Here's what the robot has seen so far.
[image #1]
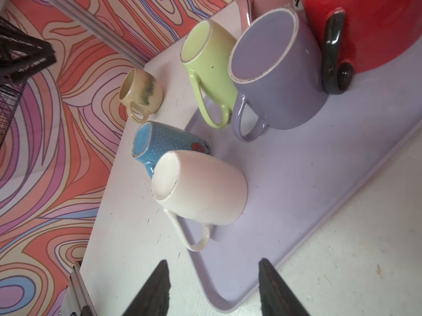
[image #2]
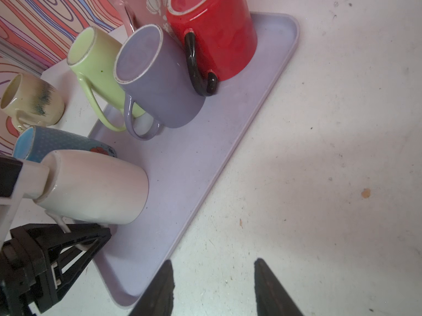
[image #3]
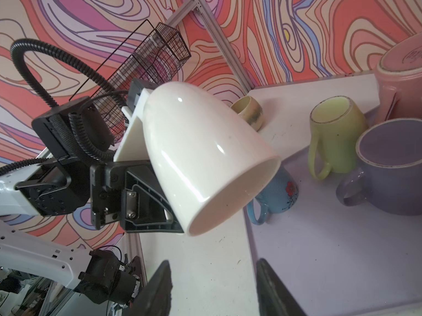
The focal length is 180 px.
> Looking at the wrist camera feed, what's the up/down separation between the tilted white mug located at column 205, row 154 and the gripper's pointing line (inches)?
up 1.6 inches
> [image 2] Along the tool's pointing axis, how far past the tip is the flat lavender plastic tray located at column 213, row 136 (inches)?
6.3 inches
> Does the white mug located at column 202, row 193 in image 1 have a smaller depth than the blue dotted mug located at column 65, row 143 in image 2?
yes
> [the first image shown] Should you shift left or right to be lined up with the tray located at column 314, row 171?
right
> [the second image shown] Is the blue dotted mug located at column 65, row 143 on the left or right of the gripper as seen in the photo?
left
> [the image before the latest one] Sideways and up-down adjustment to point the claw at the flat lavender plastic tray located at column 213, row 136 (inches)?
right 0.3 inches, up 0.5 inches
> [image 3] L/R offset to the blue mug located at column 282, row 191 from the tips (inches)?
right 5.1 inches
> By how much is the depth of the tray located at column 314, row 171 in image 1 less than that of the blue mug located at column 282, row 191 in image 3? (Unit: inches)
5.3 inches
